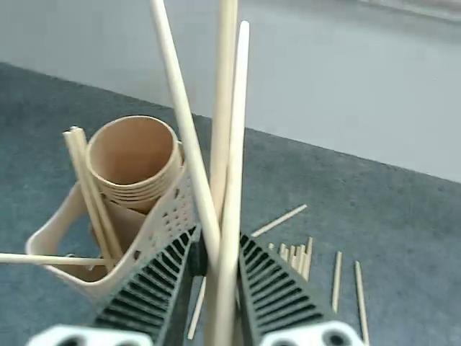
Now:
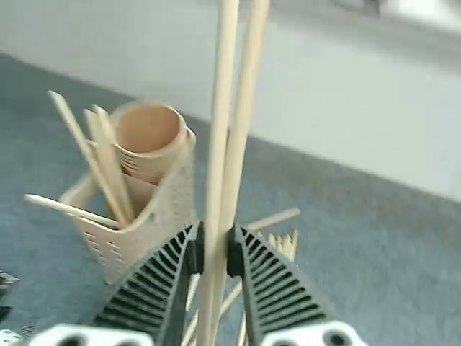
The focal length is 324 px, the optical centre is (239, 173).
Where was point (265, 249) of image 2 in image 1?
on the gripper
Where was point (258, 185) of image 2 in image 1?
[266, 185]
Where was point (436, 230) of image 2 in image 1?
out of view
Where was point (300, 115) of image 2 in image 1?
[308, 104]
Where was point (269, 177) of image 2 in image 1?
[277, 175]
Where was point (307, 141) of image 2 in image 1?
[318, 132]
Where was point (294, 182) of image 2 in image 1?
[306, 178]
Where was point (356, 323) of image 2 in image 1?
[383, 340]
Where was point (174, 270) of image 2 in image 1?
on the gripper
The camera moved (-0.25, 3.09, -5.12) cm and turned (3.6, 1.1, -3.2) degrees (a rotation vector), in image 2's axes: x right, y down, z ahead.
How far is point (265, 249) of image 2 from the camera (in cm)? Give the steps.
Match in image 1: it moves with the camera, so can't triangulate
Depth ≈ 11.0 cm
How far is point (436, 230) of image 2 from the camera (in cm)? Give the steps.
Match in image 1: out of view, so can't triangulate
Depth ≈ 50.1 cm
